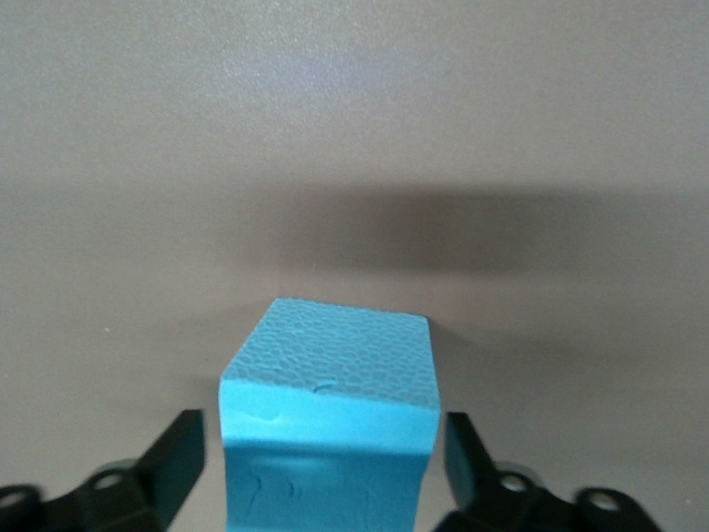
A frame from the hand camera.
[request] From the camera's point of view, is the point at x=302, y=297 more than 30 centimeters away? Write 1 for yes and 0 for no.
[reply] 0
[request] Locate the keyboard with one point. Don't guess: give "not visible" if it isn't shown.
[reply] not visible
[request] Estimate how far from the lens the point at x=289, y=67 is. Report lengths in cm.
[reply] 14.9
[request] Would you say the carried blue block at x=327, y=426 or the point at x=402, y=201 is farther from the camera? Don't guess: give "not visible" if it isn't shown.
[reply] point at x=402, y=201
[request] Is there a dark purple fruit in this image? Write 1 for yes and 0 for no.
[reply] 0
